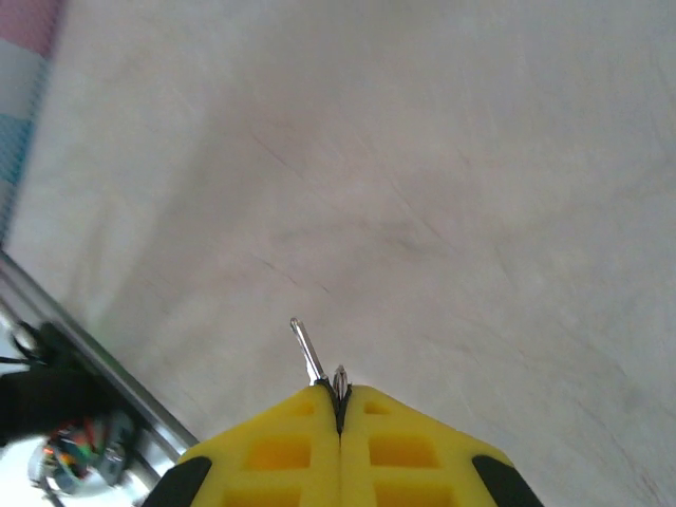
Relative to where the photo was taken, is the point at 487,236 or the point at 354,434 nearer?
the point at 354,434

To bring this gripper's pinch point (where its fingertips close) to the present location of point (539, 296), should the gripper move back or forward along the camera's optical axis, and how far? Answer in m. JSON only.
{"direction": "forward", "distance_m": 0.110}

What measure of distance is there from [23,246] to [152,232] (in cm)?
25.7

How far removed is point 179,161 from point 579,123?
0.980 ft

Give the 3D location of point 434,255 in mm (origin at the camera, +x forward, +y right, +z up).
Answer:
(232, 57, 0)

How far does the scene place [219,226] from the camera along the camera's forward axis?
0.33 metres

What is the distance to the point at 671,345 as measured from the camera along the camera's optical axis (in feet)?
0.57

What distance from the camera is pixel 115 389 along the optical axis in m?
0.38

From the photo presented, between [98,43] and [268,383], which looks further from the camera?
[98,43]

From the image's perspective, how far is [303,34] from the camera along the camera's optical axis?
0.29 m

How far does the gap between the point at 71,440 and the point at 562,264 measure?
1.451 ft

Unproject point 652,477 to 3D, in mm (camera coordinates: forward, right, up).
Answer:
(175, 135, -95)

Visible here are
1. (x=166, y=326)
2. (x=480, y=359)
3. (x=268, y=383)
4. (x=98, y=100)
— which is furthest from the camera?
(x=98, y=100)

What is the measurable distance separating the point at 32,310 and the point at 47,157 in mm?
180

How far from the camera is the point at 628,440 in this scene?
18.0 cm

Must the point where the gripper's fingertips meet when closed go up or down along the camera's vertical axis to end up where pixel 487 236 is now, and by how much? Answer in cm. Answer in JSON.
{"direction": "up", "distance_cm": 4.5}

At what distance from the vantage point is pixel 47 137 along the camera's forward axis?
0.49 metres

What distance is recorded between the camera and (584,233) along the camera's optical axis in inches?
7.66

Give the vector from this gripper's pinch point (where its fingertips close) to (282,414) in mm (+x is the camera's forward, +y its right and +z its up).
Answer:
(-15, -11, 5)

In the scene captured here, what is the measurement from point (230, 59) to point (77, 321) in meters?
0.30

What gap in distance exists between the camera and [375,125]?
10.17 inches

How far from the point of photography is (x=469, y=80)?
0.23 m

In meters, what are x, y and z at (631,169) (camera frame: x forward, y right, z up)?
(0.187, 0.136, 0.039)

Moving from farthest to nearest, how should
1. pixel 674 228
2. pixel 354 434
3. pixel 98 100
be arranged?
pixel 98 100 > pixel 674 228 > pixel 354 434

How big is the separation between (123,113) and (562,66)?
1.266 feet

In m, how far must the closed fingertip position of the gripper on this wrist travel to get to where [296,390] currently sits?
0.19

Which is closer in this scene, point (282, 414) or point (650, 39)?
point (282, 414)
